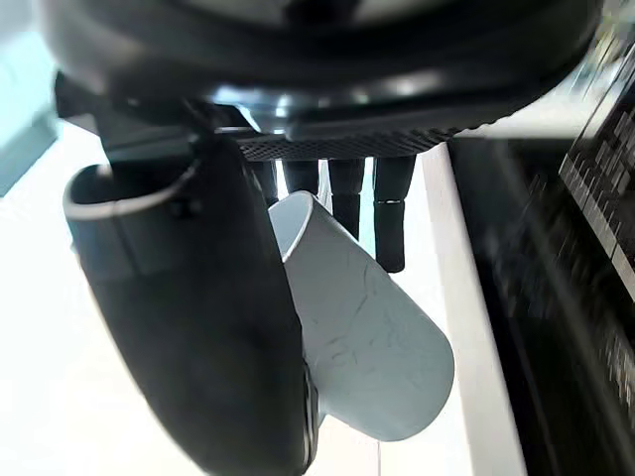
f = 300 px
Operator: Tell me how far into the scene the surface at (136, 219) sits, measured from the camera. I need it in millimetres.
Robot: 47 mm
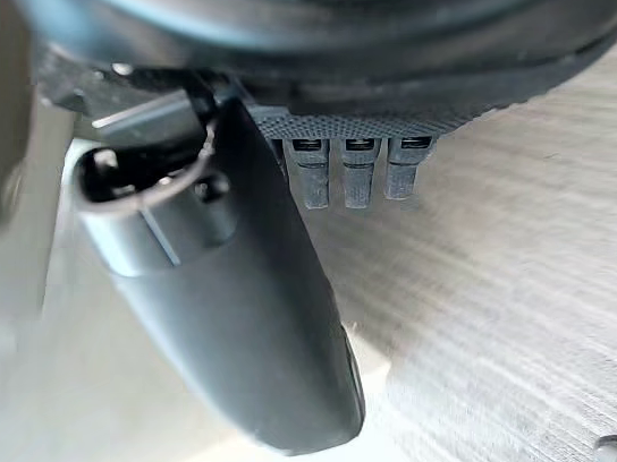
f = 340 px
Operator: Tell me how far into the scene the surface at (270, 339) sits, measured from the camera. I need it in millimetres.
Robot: 61 mm
